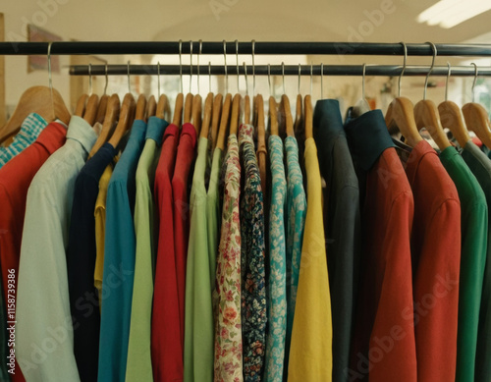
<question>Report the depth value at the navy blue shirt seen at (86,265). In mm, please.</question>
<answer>About 1127 mm</answer>
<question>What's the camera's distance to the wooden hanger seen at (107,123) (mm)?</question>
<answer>About 1341 mm</answer>
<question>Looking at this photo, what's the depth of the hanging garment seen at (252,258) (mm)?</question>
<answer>About 1082 mm</answer>
